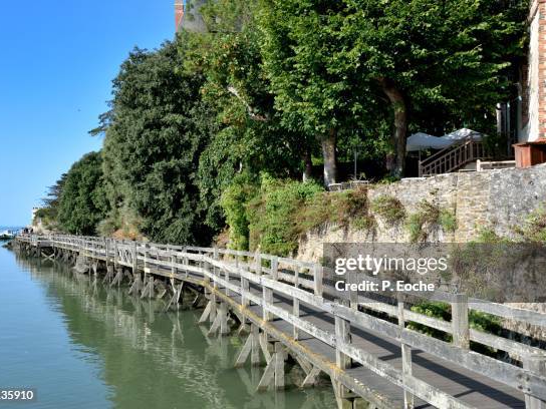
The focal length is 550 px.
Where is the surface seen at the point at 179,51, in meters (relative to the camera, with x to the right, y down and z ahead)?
(-5.49, -8.95, 32.01)

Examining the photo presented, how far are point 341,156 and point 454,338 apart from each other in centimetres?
2207

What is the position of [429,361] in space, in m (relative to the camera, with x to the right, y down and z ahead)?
(2.24, 2.26, 7.91)

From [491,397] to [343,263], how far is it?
443 inches

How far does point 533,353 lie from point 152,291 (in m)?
21.3

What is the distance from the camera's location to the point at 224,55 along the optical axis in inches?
928

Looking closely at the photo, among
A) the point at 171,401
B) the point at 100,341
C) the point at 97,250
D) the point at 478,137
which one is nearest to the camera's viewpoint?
the point at 171,401

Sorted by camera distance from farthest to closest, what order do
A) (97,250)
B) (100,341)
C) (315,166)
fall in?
1. (97,250)
2. (315,166)
3. (100,341)

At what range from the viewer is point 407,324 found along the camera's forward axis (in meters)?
11.7

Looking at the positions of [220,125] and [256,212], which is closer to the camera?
[256,212]

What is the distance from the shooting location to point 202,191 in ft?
98.3

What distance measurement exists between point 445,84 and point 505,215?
8.07 metres

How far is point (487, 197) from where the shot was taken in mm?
13251

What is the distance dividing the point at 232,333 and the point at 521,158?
9.59 m

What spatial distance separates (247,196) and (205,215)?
623cm

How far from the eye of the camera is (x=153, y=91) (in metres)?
32.2

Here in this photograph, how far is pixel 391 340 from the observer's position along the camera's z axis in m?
9.08

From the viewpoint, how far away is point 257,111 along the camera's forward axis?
23.9 m

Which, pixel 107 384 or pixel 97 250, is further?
pixel 97 250

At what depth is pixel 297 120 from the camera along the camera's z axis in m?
21.4

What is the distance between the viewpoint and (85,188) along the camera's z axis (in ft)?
186

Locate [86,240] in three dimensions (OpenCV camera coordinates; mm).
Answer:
(-14214, 2717, 41714)

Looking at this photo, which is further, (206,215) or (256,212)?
(206,215)
